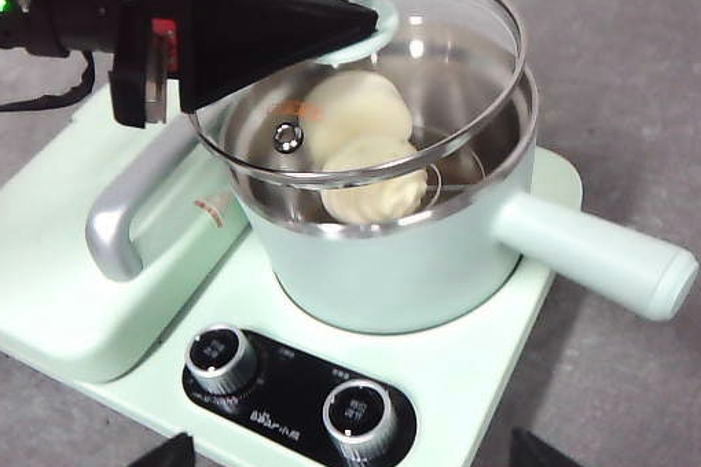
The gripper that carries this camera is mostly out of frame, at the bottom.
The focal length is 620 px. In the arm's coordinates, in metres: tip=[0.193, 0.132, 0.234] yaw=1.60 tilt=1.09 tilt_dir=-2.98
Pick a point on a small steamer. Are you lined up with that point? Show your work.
Small steamer: pixel (407, 250)
Going straight down, the gripper lands: below the picture
Error right in the picture: about 0.004 m
Error up in the picture: about 0.139 m
Picture right, in the arm's axes = (cos(yaw), sin(yaw)) = (cos(1.60), sin(1.60)) = (-0.029, 1.000)
Picture up, in the arm's axes = (-sin(yaw), cos(yaw)) = (-1.000, -0.029)
Move = error right * picture right + error up * picture up = 0.004 * (-0.029, 1.000) + 0.139 * (-1.000, -0.029) = (-0.139, 0.000) m
Goal = tip + move = (0.193, 0.132) + (-0.139, 0.000) = (0.054, 0.132) m
Length of the move = sqrt((-0.139)^2 + 0.000^2) = 0.139 m
Lined up (within 0.02 m)? 0.139 >= 0.02, so no
